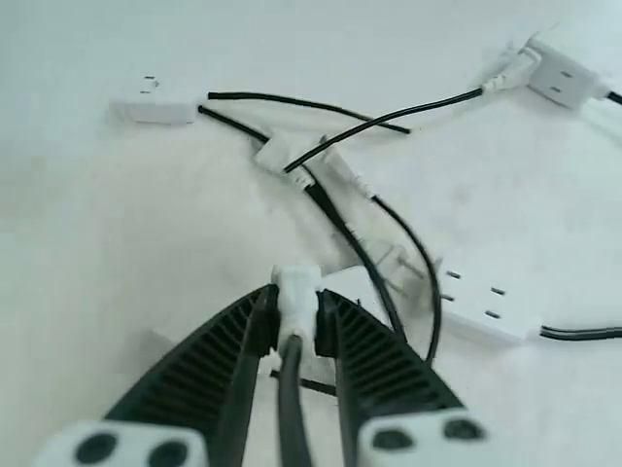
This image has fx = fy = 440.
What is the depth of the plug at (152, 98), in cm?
25.8
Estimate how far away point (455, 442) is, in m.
0.073
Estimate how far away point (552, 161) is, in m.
0.255
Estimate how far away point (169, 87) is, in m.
0.264
